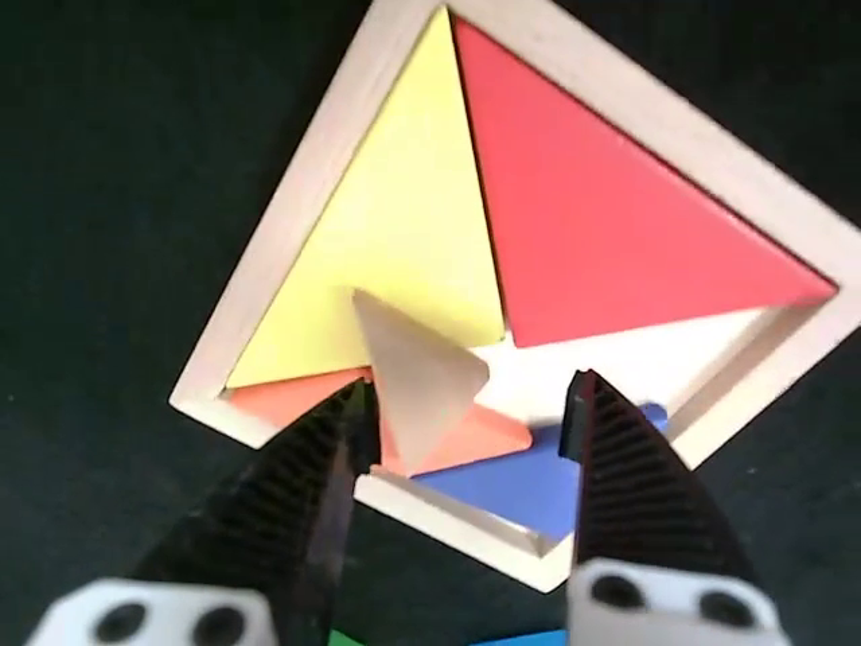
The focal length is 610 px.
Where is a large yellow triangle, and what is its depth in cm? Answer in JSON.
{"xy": [389, 214], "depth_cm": 13.2}
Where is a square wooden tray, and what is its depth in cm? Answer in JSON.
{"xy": [299, 163], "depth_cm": 12.6}
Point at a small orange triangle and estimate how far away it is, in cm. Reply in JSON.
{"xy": [466, 439], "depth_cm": 16.1}
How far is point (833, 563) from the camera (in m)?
0.213
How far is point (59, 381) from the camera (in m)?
0.159
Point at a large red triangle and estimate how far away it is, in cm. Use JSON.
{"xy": [591, 228], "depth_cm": 13.3}
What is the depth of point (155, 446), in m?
0.171
